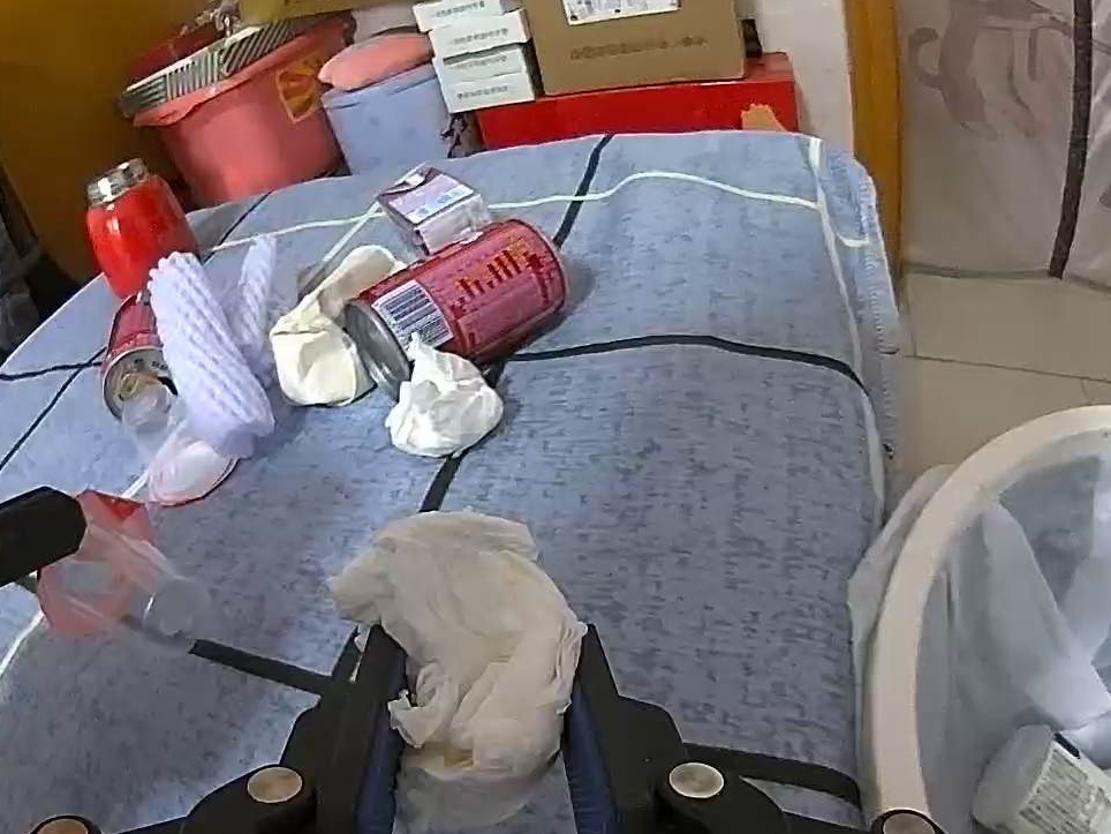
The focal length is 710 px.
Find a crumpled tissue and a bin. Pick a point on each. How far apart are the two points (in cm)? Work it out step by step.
Crumpled tissue: at (466, 622), depth ≈ 10.7 cm
Bin: at (917, 526), depth ≈ 18.1 cm
Difference in the image plane ≈ 13.3 cm
Depth difference = 18.1 - 10.7 = 7.4 cm
Distance = √(difference in the image plane² + depth difference²) = √(13.3² + 7.4²) = 15.2 cm
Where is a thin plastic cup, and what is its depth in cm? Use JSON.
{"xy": [105, 581], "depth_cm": 19.2}
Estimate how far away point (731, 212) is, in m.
0.35
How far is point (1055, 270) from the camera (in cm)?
98.9
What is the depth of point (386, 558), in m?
0.12
